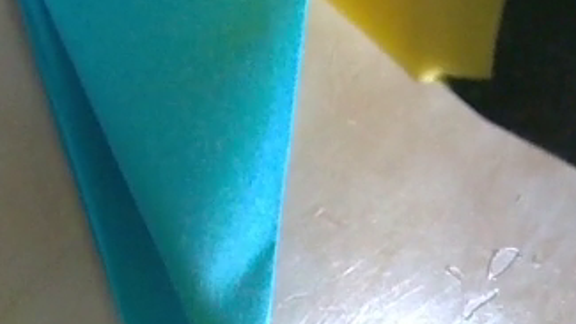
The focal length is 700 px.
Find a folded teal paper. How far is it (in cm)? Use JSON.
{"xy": [181, 96], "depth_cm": 7.6}
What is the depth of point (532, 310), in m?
0.16
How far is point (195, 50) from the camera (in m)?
0.07
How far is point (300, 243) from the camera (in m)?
0.10
